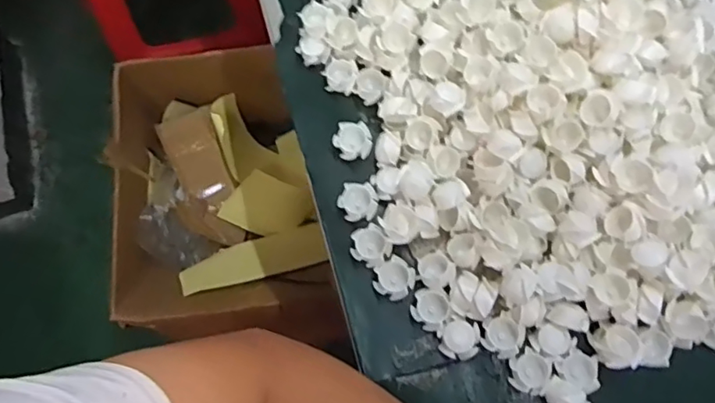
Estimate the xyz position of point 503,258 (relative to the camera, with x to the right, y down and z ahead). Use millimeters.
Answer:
(110, 43, 427)

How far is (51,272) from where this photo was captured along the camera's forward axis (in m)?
1.24

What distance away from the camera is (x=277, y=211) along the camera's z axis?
1.01 metres

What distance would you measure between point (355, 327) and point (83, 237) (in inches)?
38.84

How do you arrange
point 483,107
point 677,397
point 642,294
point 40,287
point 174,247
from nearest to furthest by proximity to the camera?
point 642,294, point 483,107, point 677,397, point 174,247, point 40,287

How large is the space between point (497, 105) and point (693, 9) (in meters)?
0.20

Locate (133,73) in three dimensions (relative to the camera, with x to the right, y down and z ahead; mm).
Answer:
(-356, -205, 901)

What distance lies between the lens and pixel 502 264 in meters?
0.43

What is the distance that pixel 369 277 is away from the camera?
46.1 cm

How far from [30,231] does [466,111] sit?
114.7 centimetres

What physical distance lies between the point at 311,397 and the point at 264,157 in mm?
754

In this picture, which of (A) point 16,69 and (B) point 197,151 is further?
(A) point 16,69

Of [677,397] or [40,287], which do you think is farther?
[40,287]

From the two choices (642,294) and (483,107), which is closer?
(642,294)

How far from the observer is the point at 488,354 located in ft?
1.45

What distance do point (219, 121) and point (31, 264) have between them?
1.969ft

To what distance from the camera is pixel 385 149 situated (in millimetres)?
478

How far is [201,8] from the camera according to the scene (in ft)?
5.21

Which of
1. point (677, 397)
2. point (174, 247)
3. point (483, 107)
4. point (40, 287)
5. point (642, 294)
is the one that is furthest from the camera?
point (40, 287)

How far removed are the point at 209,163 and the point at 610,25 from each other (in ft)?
2.62

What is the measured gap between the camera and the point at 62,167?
1.31 metres

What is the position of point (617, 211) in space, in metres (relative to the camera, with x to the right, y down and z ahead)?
(0.195, 0.007, 0.425)

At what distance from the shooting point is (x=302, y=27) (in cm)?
51.9
